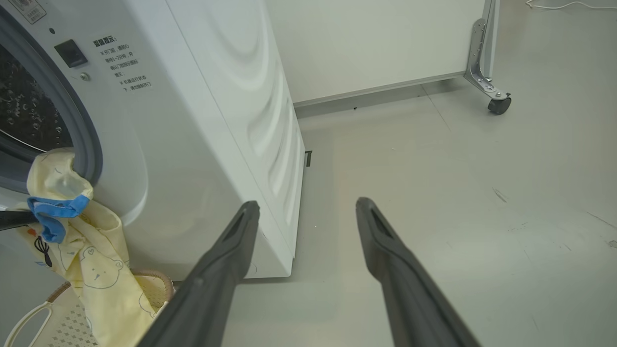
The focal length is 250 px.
please estimate depth for pixel <296, 166>
Use inches. Format: JSON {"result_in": 25.3}
Give a pixel on the white washing machine, and its distance along the optical axis in inches. Format: JSON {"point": [199, 121], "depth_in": 9.9}
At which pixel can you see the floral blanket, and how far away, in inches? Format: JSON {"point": null, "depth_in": null}
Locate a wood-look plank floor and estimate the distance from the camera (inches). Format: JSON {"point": null, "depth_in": null}
